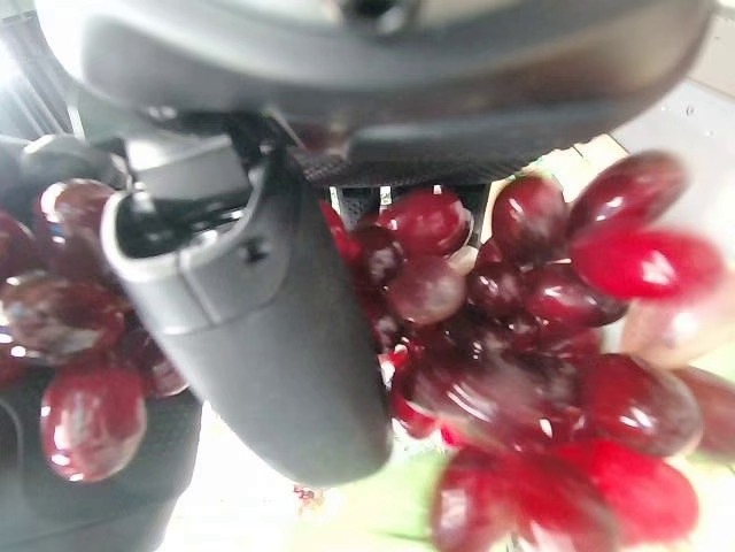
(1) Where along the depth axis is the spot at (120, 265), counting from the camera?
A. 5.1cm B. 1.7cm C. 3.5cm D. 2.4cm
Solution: A.
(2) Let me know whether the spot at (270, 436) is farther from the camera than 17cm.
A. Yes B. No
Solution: B.
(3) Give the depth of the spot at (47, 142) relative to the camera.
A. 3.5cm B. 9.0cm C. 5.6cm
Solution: B.
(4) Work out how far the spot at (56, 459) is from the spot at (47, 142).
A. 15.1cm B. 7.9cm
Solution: B.
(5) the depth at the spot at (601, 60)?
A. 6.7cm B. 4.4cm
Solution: B.
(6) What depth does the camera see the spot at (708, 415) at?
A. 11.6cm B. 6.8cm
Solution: B.
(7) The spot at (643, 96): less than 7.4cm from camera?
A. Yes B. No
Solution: A.
